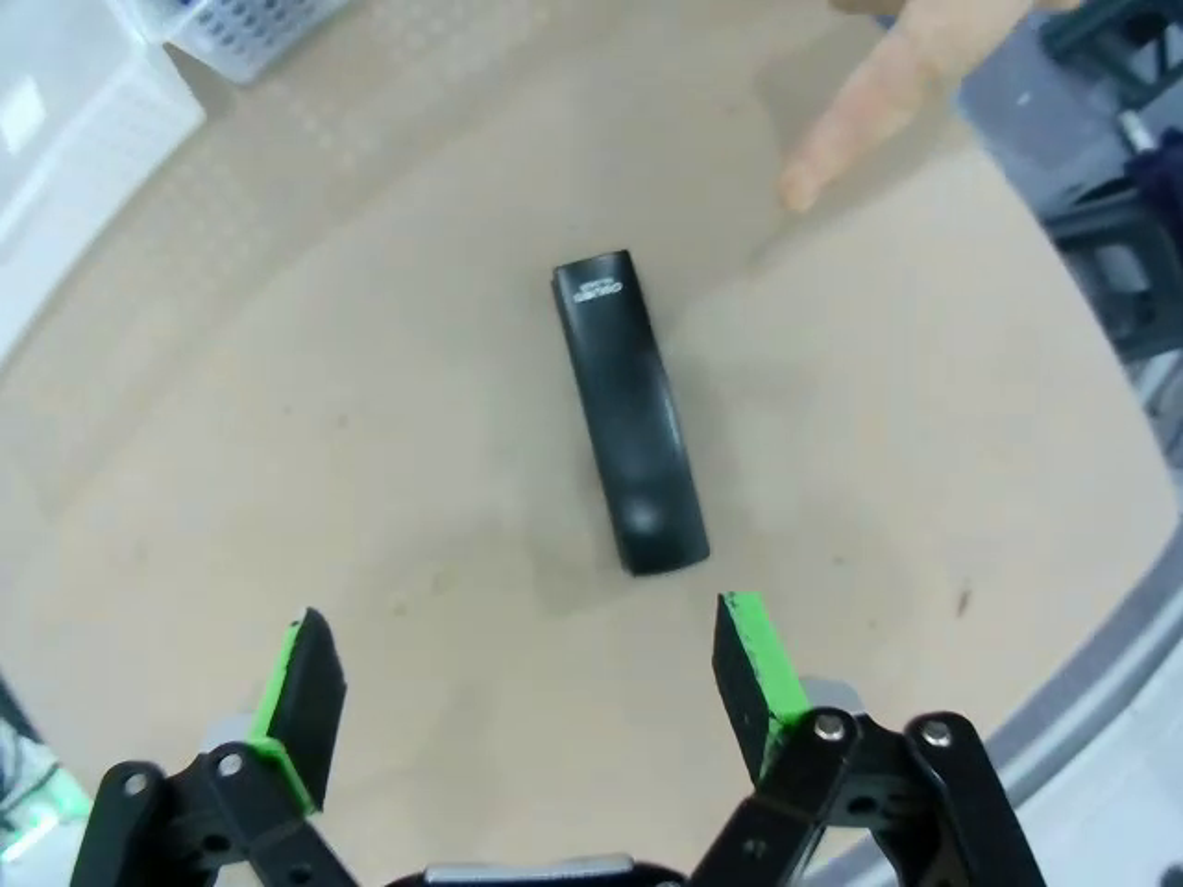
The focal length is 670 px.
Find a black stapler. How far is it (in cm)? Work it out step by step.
Location: (629, 413)
Endpoints: (591, 259), (669, 569)
Size in the image = sqrt((669 - 591)^2 + (569 - 259)^2) = 320 px
True size ≈ 10.8 cm
Depth = focal length * true size / size in the image = 670 * 10.8 / 320 = 22.6 cm
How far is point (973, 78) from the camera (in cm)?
110.2
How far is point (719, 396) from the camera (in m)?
0.262
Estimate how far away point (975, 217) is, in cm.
25.4
